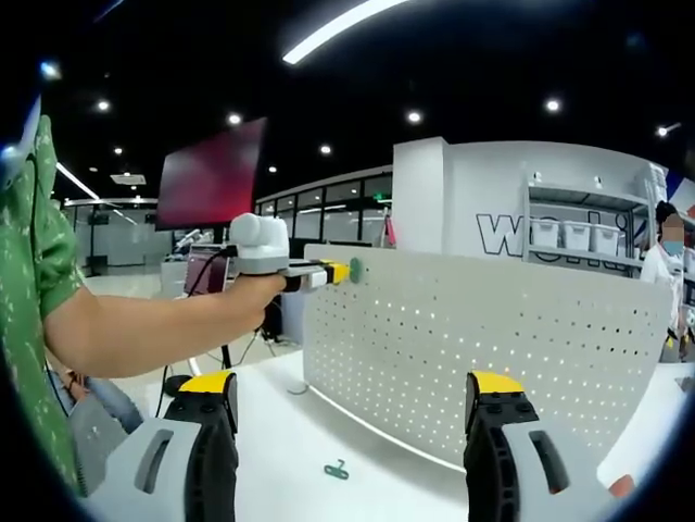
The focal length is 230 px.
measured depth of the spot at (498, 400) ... 2.8in
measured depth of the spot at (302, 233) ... 205.1in
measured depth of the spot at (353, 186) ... 167.1in
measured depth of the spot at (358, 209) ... 163.6in
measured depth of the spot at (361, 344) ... 16.2in
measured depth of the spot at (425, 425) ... 12.4in
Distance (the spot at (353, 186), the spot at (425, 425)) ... 171.4in
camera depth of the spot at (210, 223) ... 25.4in
